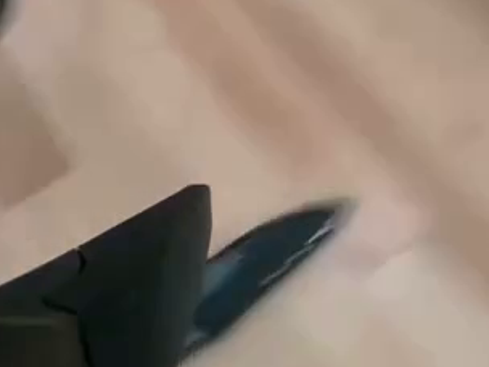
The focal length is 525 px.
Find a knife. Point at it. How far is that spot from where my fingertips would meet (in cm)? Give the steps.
Where the fingertips would meet: at (359, 209), depth ~ 10.9 cm
Knife: at (262, 259), depth ~ 26.5 cm
Ahead = object depth - fingertip depth = 26.5 - 10.9 = 15.6 cm
Right of the fingertips ~ -3.4 cm
Down from the fingertips ~ 5.2 cm
Straight-line distance = sqrt(ahead**2 + right**2 + down**2) = sqrt(15.6**2 + (-3.4)**2 + 5.2**2) = 16.8 cm
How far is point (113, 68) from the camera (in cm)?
33.1
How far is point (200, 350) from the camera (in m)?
0.253
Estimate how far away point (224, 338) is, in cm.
25.9
